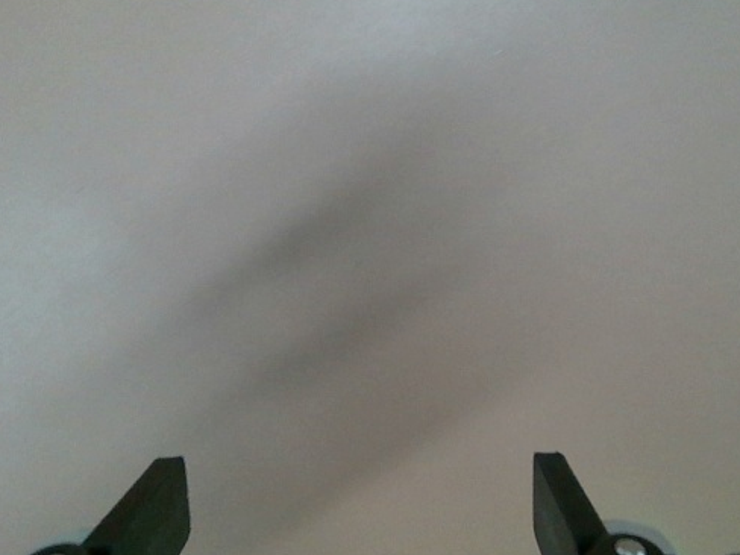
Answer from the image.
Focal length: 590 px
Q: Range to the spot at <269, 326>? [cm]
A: 50.8cm
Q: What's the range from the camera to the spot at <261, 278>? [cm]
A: 49.2cm
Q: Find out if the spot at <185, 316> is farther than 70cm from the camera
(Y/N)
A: N
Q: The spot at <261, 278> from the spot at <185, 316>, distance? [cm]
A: 7.4cm
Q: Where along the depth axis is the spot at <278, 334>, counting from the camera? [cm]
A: 51.0cm
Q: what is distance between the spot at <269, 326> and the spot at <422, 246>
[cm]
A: 14.8cm
